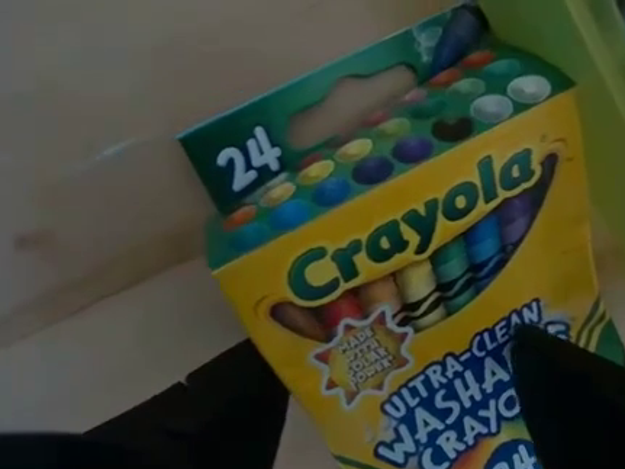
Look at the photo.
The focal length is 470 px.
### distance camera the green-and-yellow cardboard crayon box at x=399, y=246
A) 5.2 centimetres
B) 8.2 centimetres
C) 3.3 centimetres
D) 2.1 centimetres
B

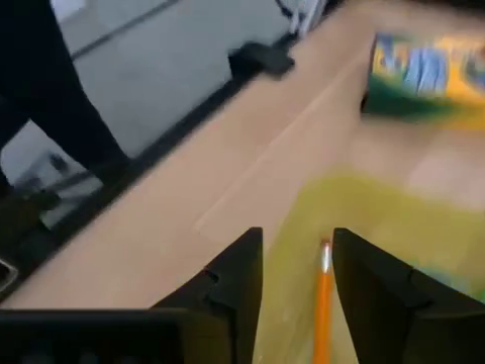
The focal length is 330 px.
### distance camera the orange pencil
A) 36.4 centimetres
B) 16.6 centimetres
B

